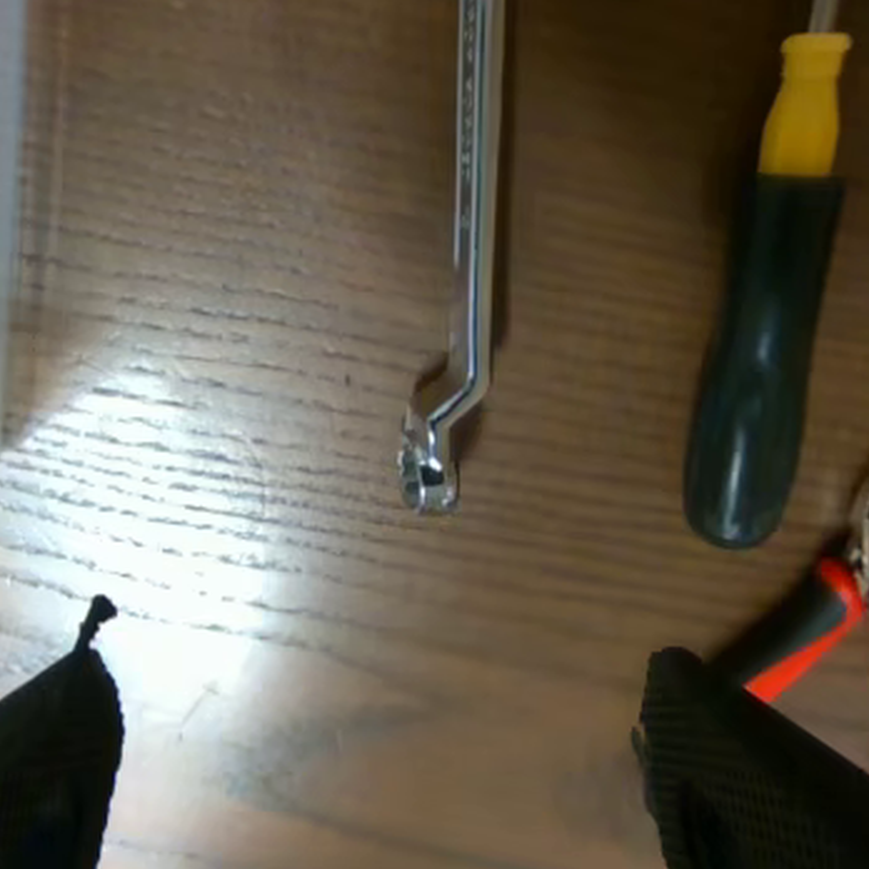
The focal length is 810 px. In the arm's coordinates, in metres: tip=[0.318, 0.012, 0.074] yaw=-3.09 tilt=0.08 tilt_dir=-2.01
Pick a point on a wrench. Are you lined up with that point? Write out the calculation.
Wrench: at (450, 395)
Spot straight below the gripper: (361, 434)
Offset right in the image ~ 0.019 m
Offset up in the image ~ 0.010 m
Image right, in the arm's axes = (cos(yaw), sin(yaw)) = (cos(-3.09), sin(-3.09)) = (-0.999, -0.052)
Image up, in the arm's axes = (-sin(yaw), cos(yaw)) = (0.052, -0.999)
Move = offset right * image right + offset up * image up = 0.019 * (-0.999, -0.052) + 0.010 * (0.052, -0.999) = (-0.018, -0.011) m
Goal = tip + move = (0.318, 0.012) + (-0.018, -0.011) = (0.300, 0.001) m
Length of the move = sqrt((-0.018)**2 + (-0.011)**2) = 0.021 m
Lined up (within 0.02 m)? 0.021 >= 0.02, so no
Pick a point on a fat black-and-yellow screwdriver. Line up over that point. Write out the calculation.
Fat black-and-yellow screwdriver: at (745, 435)
Spot straight below the gripper: (361, 434)
Offset right in the image ~ 0.075 m
Offset up in the image ~ 0.007 m
Image right, in the arm's axes = (cos(yaw), sin(yaw)) = (cos(-3.09), sin(-3.09)) = (-0.999, -0.052)
Image up, in the arm's axes = (-sin(yaw), cos(yaw)) = (0.052, -0.999)
Move = offset right * image right + offset up * image up = 0.075 * (-0.999, -0.052) + 0.007 * (0.052, -0.999) = (-0.075, -0.011) m
Goal = tip + move = (0.318, 0.012) + (-0.075, -0.011) = (0.243, 0.001) m
Length of the move = sqrt((-0.075)**2 + (-0.011)**2) = 0.076 m
Lined up before moving (within 0.02 m)? 0.076 >= 0.02, so no
